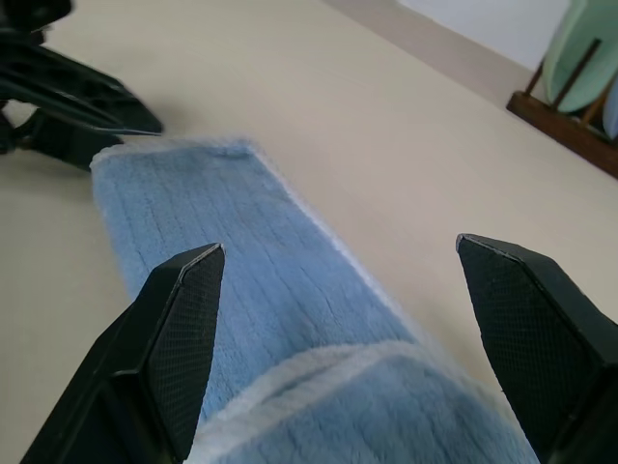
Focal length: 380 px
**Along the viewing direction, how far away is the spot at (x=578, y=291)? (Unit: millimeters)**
Approx. 67 mm.

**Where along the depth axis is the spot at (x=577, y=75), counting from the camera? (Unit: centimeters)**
Approx. 38.5 cm.

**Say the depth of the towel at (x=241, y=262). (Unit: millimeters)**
Approx. 189 mm.

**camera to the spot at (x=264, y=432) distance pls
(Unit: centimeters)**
Approx. 13.6 cm.

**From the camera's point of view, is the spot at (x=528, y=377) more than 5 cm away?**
Yes.

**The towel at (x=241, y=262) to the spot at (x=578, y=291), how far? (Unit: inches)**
Approx. 5.7 in.

